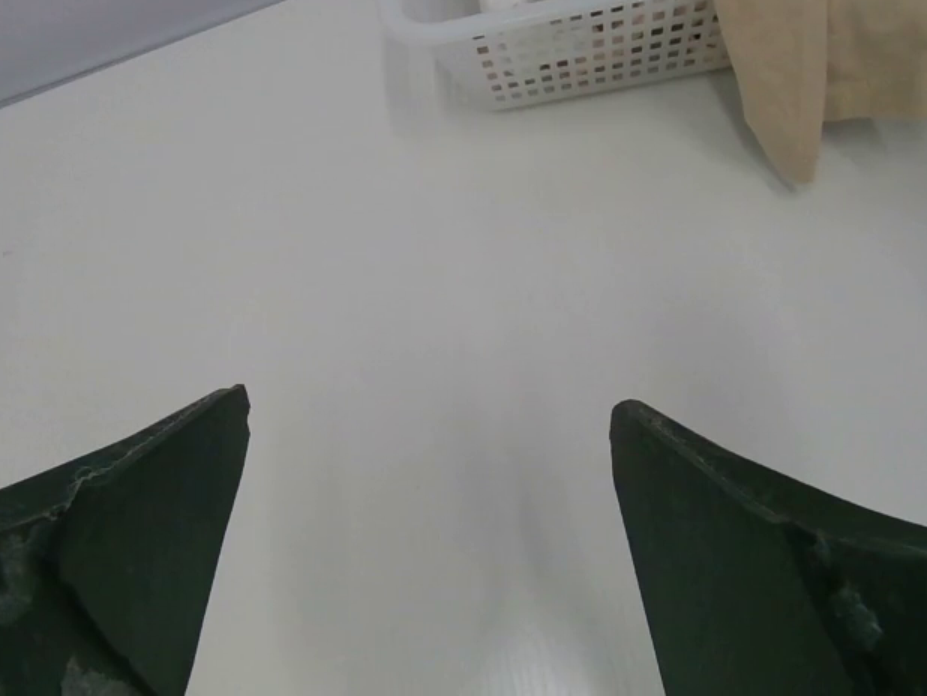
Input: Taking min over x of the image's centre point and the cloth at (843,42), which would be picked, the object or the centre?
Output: The centre.
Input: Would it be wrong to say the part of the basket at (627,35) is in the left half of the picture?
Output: Yes.
